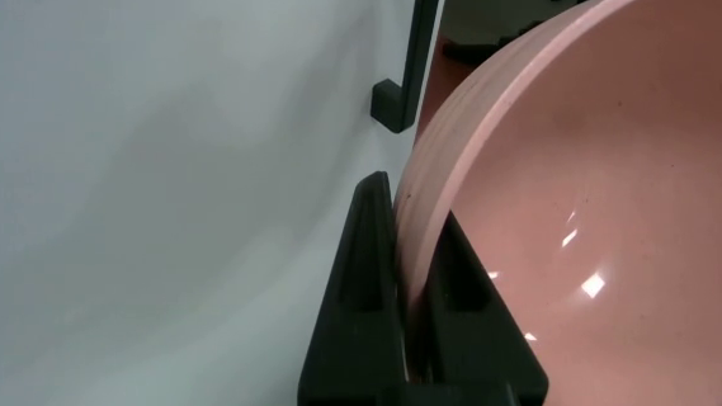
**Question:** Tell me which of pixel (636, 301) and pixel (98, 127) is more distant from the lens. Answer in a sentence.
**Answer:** Pixel (636, 301) is farther.

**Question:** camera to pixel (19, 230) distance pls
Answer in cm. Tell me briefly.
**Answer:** Somewhere near 11.9 centimeters.

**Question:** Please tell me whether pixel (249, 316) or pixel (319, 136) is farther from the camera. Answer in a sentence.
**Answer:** My answer is pixel (249, 316).

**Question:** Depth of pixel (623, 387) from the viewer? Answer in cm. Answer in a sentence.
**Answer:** I'd estimate 15.5 centimeters.

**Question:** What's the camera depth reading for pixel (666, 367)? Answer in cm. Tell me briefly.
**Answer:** 15.5 centimeters from the camera.

